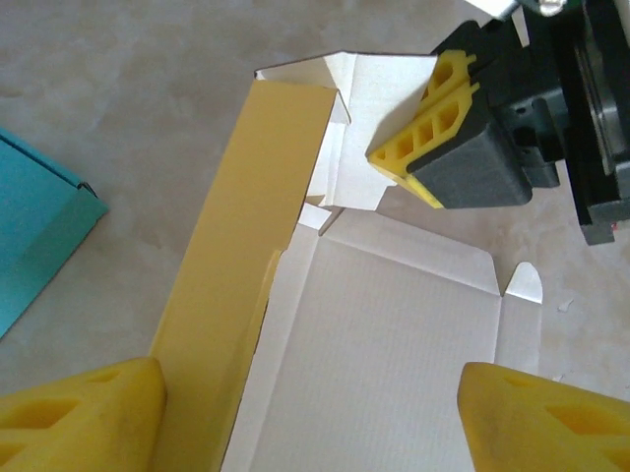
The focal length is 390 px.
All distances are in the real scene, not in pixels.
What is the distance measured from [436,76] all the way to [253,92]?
7.6 cm

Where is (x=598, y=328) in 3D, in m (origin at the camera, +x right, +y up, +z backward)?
(0.213, -0.066, -0.281)

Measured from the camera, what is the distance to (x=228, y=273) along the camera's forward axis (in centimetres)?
10.7

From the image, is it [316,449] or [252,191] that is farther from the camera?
[316,449]

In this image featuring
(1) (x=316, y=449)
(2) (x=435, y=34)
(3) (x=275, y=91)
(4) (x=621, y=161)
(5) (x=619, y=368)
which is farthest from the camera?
(2) (x=435, y=34)

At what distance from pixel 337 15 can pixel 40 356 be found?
1.000 feet

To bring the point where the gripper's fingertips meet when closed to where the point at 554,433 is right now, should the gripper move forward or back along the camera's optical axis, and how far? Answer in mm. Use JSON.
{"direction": "back", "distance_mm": 33}

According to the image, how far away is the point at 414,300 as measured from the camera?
10.09 inches

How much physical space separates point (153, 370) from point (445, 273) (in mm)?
220

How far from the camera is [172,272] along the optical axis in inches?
8.99

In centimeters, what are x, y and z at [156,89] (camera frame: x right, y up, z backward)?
(-10.1, 9.9, -25.4)

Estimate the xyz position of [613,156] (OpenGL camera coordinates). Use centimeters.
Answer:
(8.2, 2.2, -10.3)

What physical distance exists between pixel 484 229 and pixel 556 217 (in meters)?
0.067

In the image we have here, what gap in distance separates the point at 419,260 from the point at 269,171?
17.4 cm

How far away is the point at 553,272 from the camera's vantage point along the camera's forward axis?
0.285 meters

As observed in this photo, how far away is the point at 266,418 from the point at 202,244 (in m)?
0.149

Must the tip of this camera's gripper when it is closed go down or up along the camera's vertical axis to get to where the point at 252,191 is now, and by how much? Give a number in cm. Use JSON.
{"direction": "up", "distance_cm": 4.9}

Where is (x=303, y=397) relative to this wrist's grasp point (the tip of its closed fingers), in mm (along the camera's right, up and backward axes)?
(-4, -59, -133)

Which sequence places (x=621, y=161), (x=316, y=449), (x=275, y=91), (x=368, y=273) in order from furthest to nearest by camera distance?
1. (x=368, y=273)
2. (x=316, y=449)
3. (x=275, y=91)
4. (x=621, y=161)

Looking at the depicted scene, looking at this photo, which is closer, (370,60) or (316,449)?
(370,60)

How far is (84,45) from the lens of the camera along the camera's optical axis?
0.251 metres

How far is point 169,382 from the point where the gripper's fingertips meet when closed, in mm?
36

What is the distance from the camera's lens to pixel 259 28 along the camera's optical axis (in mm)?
282

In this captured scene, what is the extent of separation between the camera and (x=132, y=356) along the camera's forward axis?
0.700 ft

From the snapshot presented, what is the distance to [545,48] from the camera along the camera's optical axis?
0.118 m

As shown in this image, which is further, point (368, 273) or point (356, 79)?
point (368, 273)

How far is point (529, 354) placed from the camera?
0.264 m
